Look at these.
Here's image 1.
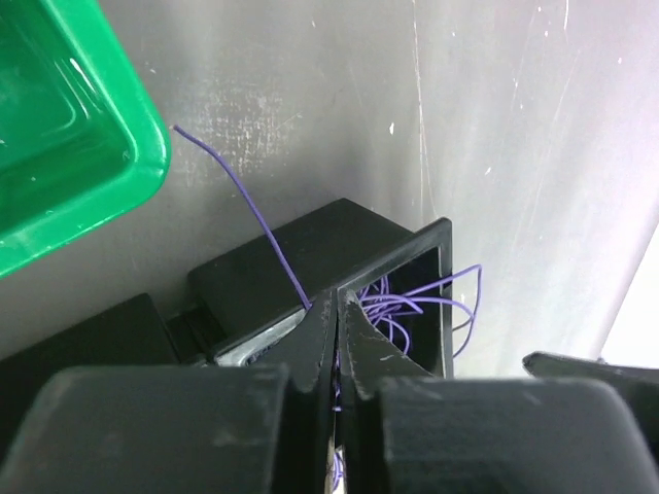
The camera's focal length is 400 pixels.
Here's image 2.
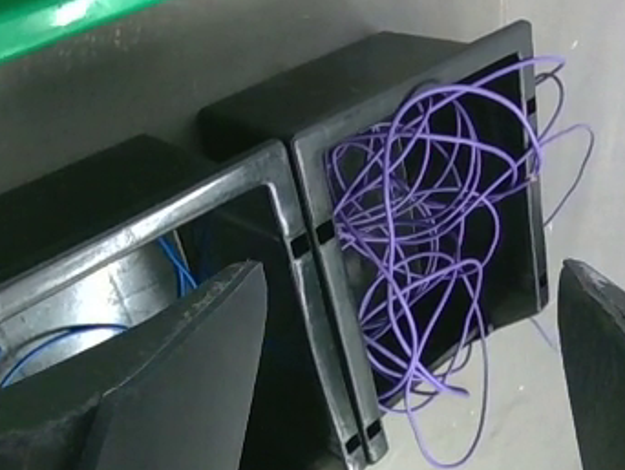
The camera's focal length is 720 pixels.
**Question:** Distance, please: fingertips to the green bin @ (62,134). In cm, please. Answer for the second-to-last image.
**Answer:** 12.3 cm.

